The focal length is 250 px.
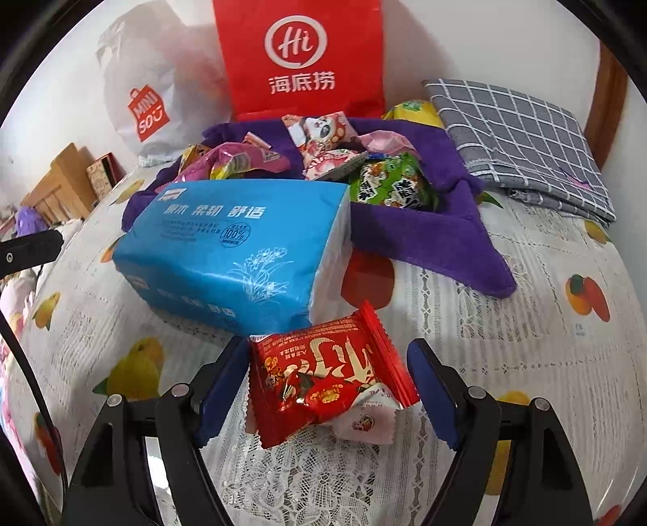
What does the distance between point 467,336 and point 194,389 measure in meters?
0.150

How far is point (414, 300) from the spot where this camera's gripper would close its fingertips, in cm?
6.4

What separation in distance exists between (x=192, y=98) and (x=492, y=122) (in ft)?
1.486

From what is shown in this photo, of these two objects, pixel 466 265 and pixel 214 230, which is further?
pixel 466 265

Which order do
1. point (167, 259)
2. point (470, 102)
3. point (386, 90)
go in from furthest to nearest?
point (386, 90), point (470, 102), point (167, 259)

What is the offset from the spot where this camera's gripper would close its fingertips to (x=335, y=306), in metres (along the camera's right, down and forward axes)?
(0.002, -0.018, 0.020)

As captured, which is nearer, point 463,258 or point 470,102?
point 463,258

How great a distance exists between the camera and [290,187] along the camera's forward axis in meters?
0.141

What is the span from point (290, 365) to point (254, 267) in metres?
0.045

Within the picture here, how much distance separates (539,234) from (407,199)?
0.527 ft

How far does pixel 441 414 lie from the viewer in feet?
0.226

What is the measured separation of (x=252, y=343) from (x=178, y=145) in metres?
0.409

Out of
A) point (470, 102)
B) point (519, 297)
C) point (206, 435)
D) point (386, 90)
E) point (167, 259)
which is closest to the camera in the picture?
point (206, 435)

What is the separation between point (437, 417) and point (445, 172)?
216 millimetres

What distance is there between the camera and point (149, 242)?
12.5 centimetres

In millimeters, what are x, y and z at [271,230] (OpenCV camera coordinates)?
(-28, -21, 117)

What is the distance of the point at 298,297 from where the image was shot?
0.328 ft

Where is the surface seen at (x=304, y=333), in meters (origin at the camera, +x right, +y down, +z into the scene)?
(-0.011, 0.025, 0.106)

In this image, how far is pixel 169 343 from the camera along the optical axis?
0.476ft

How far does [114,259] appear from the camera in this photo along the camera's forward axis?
5.06 inches

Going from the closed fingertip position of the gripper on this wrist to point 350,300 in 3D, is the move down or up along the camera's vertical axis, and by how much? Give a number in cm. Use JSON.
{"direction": "up", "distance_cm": 2.0}

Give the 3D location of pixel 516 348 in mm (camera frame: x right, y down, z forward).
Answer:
(125, 49, 126)

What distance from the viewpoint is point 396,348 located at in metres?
0.139

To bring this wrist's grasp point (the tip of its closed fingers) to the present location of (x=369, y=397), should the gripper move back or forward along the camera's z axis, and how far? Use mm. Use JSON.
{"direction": "back", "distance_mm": 38}

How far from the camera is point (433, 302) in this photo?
0.155m

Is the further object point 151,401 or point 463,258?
point 463,258

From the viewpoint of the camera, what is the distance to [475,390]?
0.224 feet
